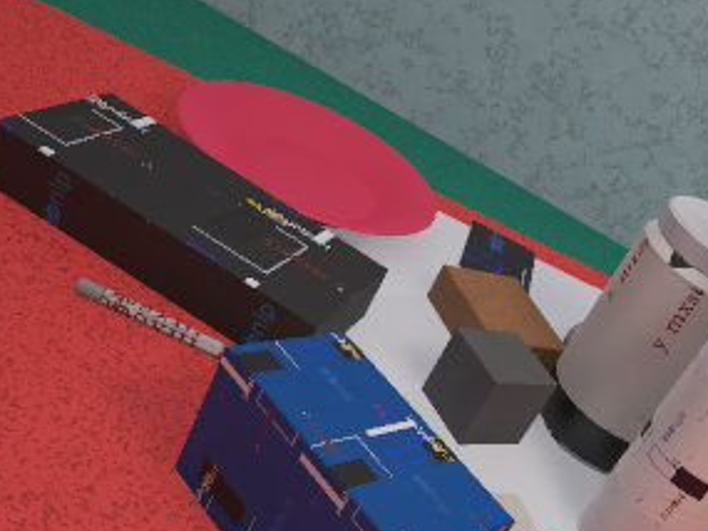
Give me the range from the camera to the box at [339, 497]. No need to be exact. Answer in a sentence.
I'd say 353 mm.
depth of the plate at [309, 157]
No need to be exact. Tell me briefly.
Roughly 731 mm.
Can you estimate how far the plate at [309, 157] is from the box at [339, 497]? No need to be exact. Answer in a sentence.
That's roughly 410 mm.
